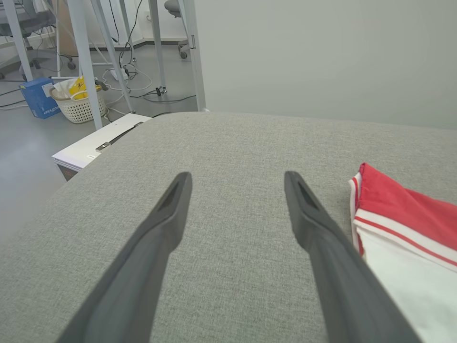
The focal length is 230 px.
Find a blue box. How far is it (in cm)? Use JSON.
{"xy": [37, 88], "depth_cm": 131.9}
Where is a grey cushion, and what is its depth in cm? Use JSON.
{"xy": [238, 297], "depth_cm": 17.8}
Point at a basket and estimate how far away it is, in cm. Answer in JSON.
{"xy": [75, 108], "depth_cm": 127.7}
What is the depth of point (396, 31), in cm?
47.9
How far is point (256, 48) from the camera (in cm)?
59.2
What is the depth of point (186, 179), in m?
0.097
